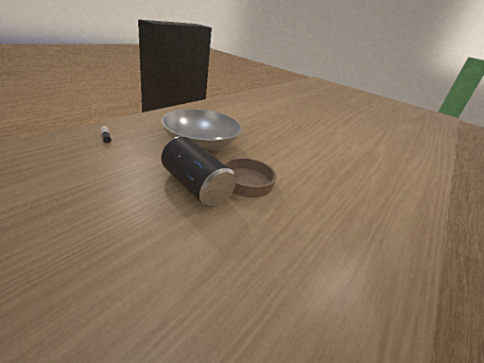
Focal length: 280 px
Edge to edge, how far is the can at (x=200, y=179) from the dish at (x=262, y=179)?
about 8 mm
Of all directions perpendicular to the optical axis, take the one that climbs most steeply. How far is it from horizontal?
about 58°
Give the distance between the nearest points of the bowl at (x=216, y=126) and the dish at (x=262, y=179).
about 39 mm
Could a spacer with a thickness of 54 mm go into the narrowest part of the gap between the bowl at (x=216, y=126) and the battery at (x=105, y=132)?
yes
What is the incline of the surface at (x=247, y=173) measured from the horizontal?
about 2°
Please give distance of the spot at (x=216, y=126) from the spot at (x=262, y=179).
about 201 mm
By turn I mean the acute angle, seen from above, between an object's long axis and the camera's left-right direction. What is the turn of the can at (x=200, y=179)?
about 49°
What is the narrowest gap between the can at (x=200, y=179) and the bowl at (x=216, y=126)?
about 20 mm
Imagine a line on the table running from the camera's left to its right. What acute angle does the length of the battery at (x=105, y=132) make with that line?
about 62°
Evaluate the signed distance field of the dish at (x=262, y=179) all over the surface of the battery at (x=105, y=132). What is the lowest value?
about 227 mm
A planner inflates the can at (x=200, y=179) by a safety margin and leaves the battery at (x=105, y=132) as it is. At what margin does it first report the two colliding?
about 145 mm
